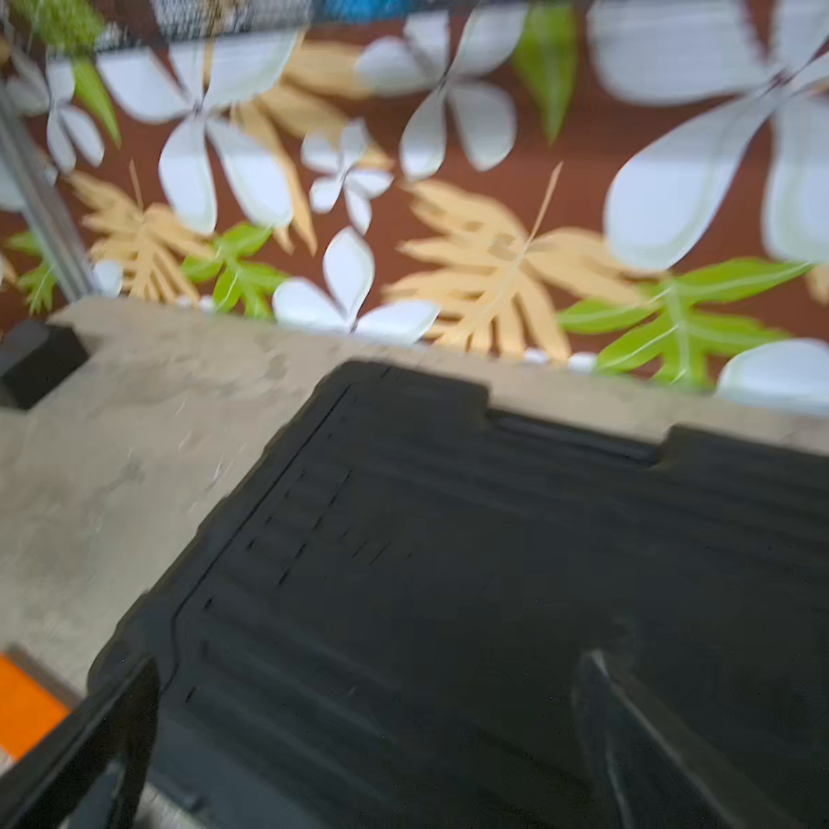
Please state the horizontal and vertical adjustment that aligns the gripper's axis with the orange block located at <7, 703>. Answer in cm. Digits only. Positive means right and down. [-21.0, 17.5]
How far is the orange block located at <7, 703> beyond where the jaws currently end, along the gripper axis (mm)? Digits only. 108
